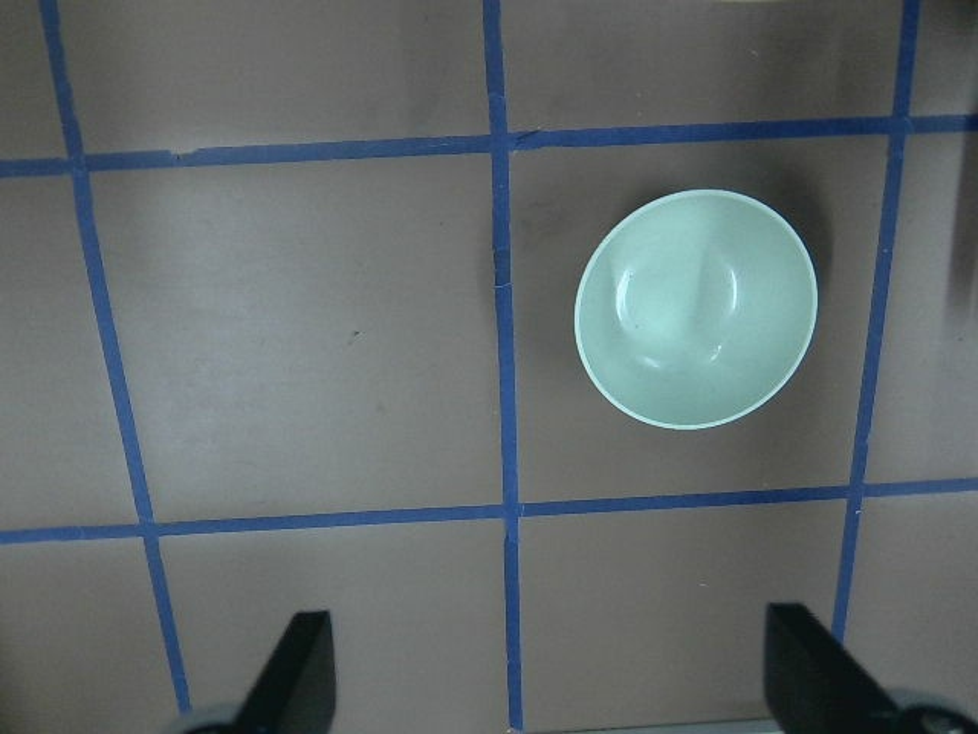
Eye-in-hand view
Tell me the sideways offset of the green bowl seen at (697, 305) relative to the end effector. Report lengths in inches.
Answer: Looks like 4 in to the right.
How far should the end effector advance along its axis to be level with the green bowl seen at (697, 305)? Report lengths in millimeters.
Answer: Approx. 286 mm.
